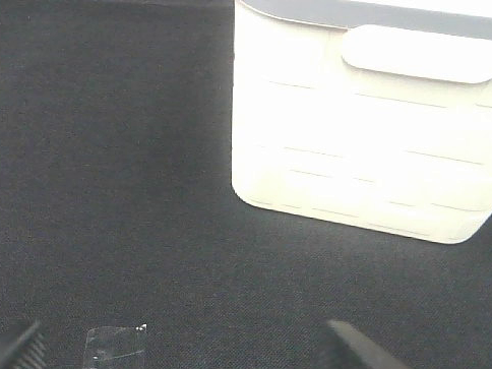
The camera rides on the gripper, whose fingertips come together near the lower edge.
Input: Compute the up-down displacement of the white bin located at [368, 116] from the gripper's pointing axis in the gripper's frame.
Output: Up by 19 millimeters
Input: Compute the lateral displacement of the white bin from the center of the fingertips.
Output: Right by 130 millimeters
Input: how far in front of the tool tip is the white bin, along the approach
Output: Roughly 239 millimeters
